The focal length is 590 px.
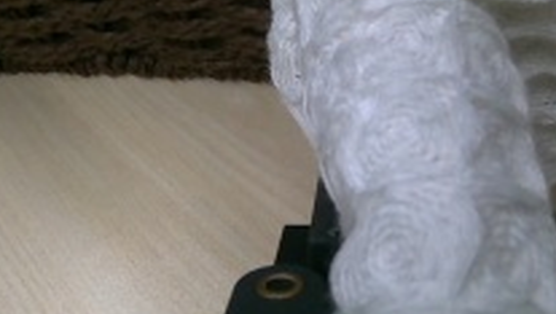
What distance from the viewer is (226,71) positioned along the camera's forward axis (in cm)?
17.7

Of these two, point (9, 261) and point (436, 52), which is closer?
point (436, 52)

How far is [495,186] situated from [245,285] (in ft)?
0.112

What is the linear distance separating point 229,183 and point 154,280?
0.105 feet

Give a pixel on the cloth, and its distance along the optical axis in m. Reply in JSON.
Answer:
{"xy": [463, 232], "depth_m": 0.061}

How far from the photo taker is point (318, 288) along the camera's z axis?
75mm

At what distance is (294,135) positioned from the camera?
0.169 metres

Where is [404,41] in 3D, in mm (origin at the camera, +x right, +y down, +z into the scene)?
(16, -14, 71)

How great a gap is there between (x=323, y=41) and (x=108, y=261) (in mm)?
108

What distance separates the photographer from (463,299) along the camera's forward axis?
5.9 centimetres

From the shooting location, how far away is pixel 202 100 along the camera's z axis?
0.183 metres

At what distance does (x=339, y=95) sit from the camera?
0.243 feet

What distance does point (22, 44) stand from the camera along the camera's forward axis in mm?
185

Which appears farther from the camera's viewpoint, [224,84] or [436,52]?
[224,84]

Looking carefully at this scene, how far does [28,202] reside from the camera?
179mm

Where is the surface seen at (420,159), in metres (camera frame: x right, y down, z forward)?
(0.016, 0.000, 0.066)

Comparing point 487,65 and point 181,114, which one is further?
point 181,114

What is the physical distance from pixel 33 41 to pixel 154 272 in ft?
0.262
